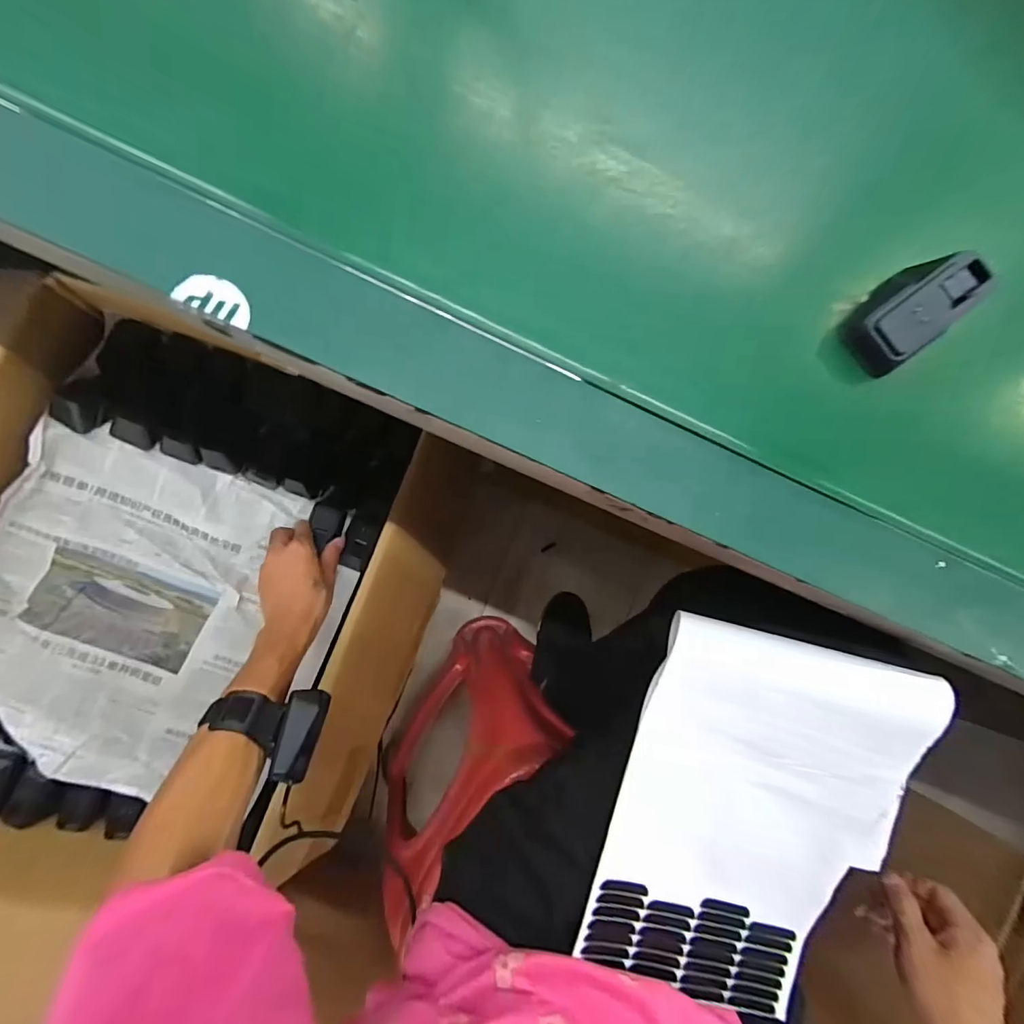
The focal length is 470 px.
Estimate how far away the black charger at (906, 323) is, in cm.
27.8
